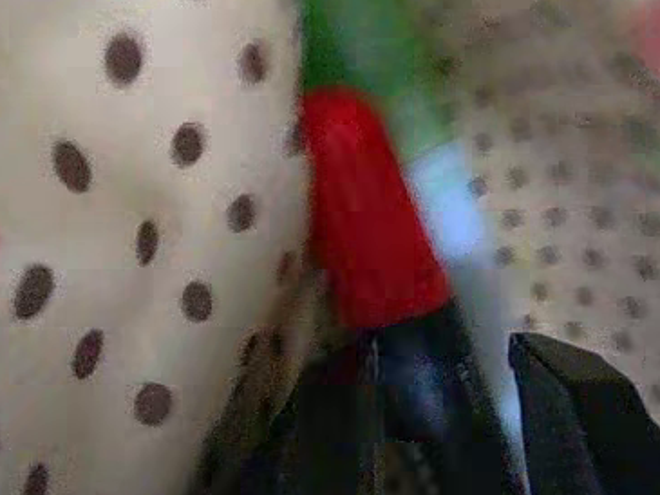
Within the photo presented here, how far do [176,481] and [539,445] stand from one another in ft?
0.142

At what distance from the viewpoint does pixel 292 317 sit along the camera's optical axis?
9.6 cm

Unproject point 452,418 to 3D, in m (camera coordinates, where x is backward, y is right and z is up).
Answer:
(-0.100, 0.018, -0.025)

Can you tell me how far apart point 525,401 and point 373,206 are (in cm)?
3.3

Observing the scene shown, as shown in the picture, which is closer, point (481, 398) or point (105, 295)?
point (105, 295)

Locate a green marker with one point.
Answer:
(351, 17)

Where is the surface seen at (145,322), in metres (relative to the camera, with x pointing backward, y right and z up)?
(-0.069, -0.017, -0.007)

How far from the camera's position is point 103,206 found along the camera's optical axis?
0.210ft

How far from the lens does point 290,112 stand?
8.7cm

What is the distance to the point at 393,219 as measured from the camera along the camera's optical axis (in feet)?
0.311

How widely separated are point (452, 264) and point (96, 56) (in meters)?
0.070

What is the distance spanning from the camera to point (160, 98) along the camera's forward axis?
2.64 inches

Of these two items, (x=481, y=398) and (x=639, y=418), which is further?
(x=481, y=398)

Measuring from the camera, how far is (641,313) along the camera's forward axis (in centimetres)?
10.8

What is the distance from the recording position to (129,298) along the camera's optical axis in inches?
2.64

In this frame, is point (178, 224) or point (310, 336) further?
point (310, 336)

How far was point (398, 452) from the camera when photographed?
10.5 cm
